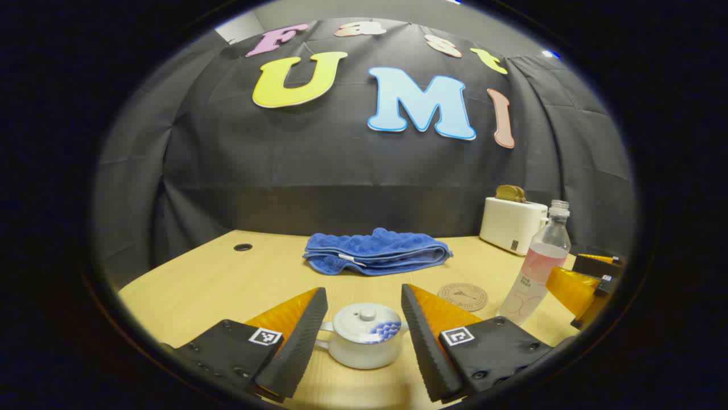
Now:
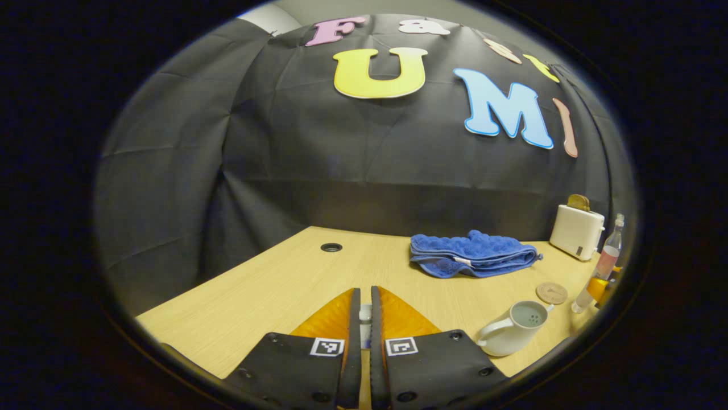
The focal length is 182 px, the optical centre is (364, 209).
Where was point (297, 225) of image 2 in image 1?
[224, 229]
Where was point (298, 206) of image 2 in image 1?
[221, 211]
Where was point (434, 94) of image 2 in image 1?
[344, 96]
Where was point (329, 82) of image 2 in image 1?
[250, 93]
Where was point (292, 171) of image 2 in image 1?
[214, 179]
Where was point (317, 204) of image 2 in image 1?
[236, 209]
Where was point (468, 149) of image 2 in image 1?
[372, 147]
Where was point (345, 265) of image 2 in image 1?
[247, 263]
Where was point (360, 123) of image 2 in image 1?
[269, 130]
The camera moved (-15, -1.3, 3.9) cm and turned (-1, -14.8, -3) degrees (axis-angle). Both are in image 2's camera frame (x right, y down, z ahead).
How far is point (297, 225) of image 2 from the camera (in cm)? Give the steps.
In image 1: (224, 229)
Lens distortion: too large to triangulate
Estimated depth ≈ 64.1 cm
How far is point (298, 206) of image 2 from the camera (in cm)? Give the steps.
In image 1: (221, 211)
Lens distortion: too large to triangulate
Estimated depth ≈ 61.1 cm
